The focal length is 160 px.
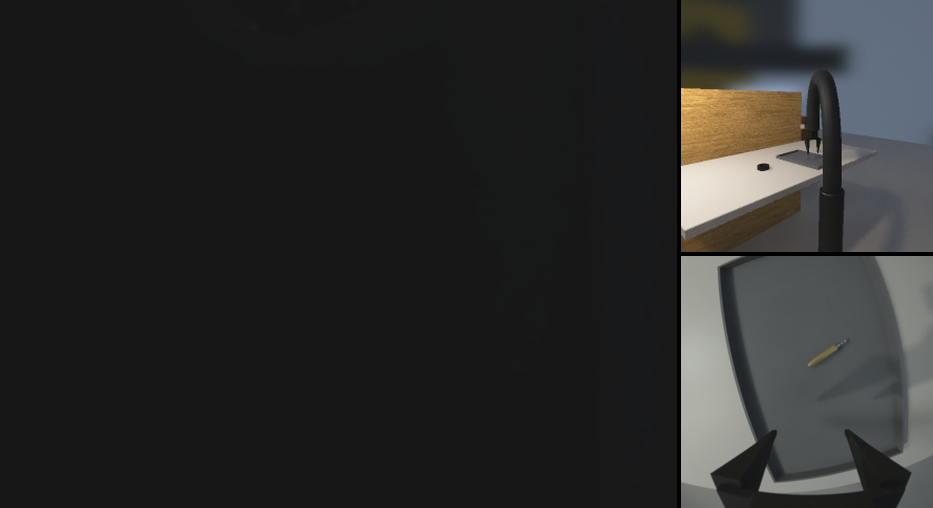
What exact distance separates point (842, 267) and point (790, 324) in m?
0.097

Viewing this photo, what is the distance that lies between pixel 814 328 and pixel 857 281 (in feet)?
0.264

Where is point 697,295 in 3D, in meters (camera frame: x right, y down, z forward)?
(-0.154, -0.122, 0.158)

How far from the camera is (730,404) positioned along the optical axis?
7.16 inches

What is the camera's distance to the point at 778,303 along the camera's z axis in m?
0.159

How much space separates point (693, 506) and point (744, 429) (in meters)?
2.306

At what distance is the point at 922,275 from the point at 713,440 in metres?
0.398

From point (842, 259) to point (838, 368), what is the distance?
0.138 metres

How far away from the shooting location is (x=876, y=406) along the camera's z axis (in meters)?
0.177

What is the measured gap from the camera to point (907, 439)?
189 millimetres

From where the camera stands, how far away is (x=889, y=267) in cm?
15.0

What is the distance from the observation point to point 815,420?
0.180 metres

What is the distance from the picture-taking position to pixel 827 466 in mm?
192

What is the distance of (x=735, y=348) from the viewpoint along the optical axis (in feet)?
0.549

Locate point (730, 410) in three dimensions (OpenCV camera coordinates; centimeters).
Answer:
(-9.9, 3.8, 18.3)

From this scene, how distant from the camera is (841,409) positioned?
17.8cm

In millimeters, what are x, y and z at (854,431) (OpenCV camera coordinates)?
(60, 61, 182)
